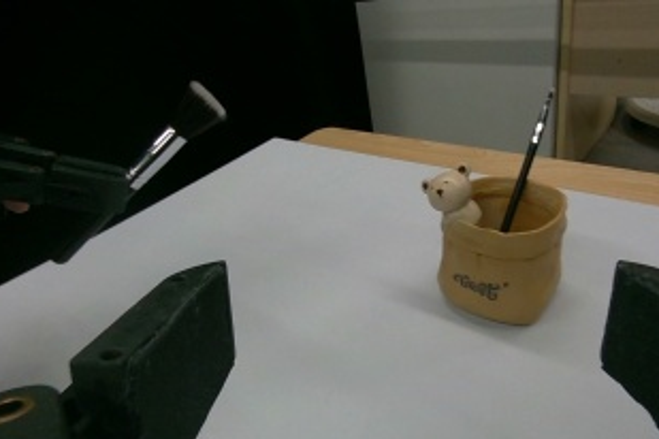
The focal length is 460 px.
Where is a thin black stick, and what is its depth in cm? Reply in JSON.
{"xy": [515, 203], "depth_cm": 30.8}
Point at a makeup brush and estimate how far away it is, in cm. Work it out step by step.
Location: (199, 111)
Edges: (134, 164), (212, 97)
Apparent size = √((212 − 134)² + (164 − 97)²) = 103 px
Real size ≈ 6.5 cm
Depth = focal length × real size / apparent size = 460 × 6.5 / 103 = 29.0 cm
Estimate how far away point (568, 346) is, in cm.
28.9
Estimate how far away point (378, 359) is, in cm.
30.9
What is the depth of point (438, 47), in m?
1.541
